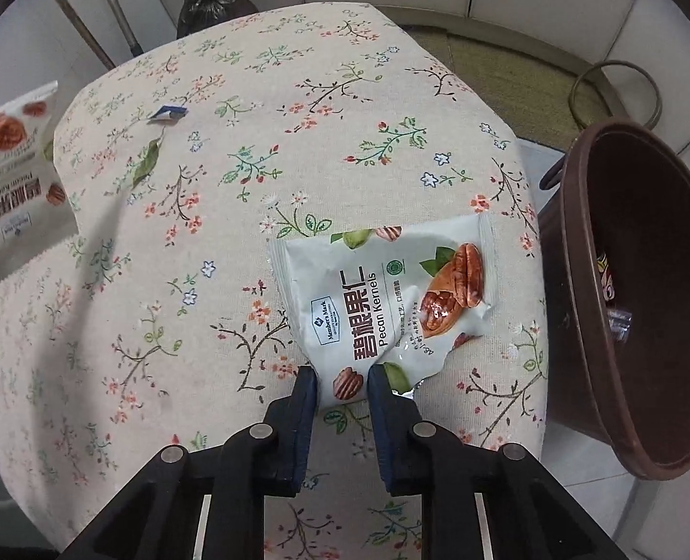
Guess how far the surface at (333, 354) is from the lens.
Roughly 4.6 in from the viewpoint.
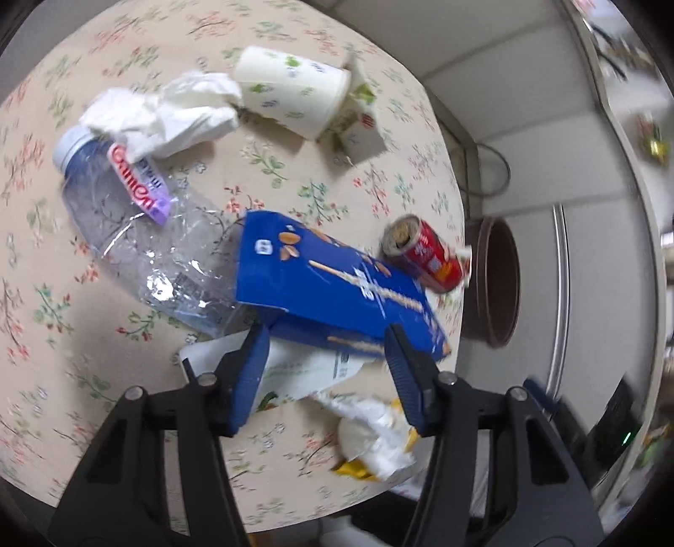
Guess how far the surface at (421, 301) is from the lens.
Roughly 8.3 in from the viewpoint.
